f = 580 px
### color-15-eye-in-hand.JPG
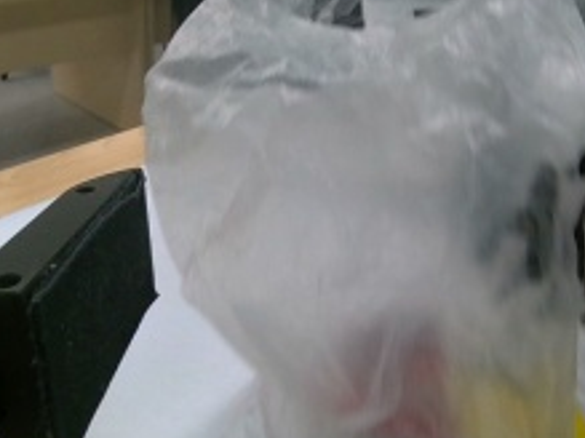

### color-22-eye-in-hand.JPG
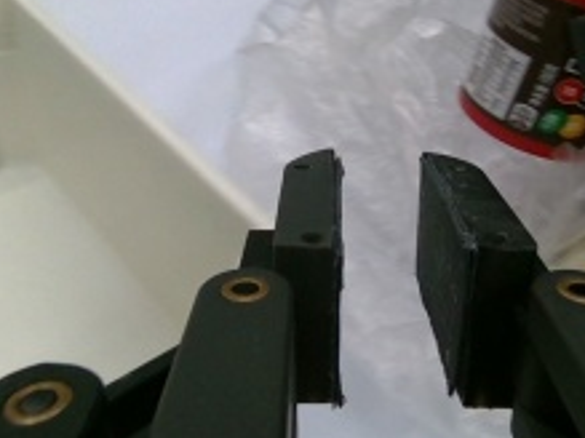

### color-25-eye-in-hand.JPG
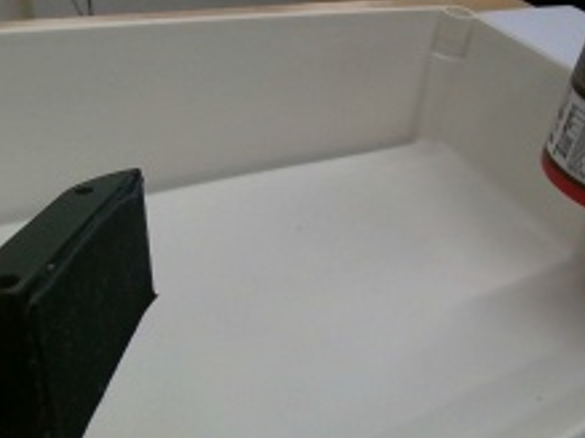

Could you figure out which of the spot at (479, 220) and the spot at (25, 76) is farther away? spot at (479, 220)
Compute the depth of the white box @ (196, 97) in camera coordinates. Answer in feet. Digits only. 0.9
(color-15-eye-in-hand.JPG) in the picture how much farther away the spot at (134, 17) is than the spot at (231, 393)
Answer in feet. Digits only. 5.0
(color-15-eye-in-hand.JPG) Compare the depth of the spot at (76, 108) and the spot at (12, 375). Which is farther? spot at (76, 108)
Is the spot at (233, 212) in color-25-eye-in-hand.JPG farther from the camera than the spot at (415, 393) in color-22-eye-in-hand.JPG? Yep.
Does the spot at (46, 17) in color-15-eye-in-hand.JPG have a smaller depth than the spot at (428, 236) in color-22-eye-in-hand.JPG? Nope.
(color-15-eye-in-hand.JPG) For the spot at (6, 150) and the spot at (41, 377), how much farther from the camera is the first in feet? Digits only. 5.8
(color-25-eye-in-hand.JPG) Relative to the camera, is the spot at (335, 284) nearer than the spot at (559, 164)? Nope.
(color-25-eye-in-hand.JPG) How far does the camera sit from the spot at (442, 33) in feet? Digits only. 1.0
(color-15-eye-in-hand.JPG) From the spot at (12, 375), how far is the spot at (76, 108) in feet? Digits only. 7.3
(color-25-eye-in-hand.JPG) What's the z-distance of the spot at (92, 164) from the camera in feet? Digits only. 0.9
